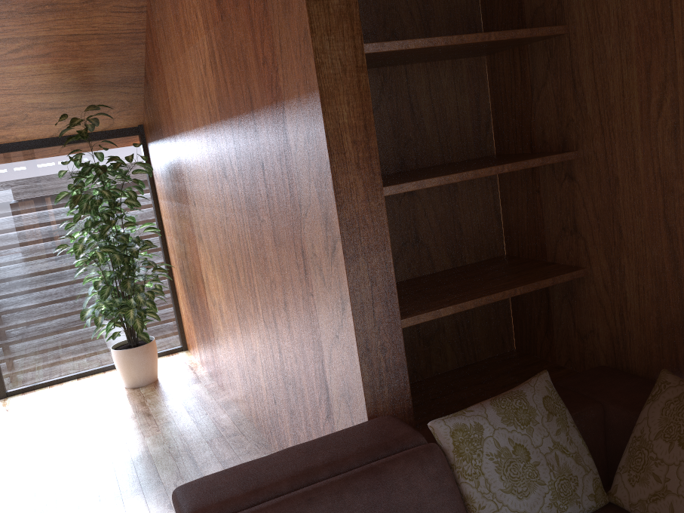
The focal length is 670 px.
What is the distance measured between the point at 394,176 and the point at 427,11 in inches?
24.3

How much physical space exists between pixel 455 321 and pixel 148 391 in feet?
7.27

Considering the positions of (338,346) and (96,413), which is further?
(96,413)

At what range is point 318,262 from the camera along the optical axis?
1978 millimetres

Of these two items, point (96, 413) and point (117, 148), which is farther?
point (117, 148)

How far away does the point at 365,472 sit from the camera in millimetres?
1540

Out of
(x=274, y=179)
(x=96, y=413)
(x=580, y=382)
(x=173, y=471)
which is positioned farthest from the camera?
(x=96, y=413)

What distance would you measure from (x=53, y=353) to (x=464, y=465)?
3.51 meters

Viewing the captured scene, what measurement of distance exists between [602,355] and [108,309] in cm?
294

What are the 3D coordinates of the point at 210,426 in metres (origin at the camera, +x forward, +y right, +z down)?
(3.31, -0.65, 0.84)

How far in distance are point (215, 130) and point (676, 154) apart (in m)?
1.73

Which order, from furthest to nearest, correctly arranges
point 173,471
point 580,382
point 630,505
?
point 173,471 → point 580,382 → point 630,505

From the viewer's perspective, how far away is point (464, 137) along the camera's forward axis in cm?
240

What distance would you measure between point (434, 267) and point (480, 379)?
1.40ft

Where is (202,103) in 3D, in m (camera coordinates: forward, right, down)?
(2.84, -0.59, -0.65)

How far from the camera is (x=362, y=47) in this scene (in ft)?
5.74

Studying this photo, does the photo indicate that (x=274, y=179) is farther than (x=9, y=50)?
No

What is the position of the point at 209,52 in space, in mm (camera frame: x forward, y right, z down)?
(2580, -510, -784)

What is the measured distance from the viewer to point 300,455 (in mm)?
1648

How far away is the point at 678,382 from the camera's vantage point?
5.35 ft

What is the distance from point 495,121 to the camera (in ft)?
7.96

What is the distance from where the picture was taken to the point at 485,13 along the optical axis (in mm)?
2356

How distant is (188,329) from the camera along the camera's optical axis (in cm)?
447
